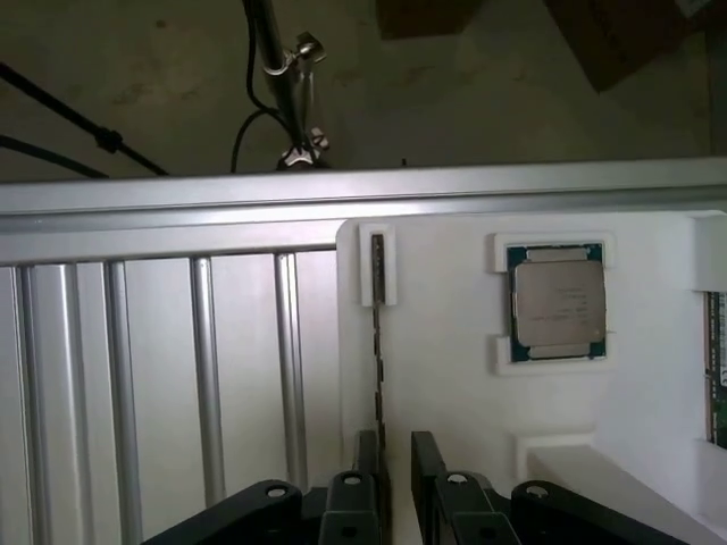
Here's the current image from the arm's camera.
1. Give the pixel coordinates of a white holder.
column 454, row 392
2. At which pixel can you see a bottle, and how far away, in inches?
I don't see any bottle in this image.
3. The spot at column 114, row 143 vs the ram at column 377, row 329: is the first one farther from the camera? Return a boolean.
True
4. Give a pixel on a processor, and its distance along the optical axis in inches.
column 557, row 301, 8 in
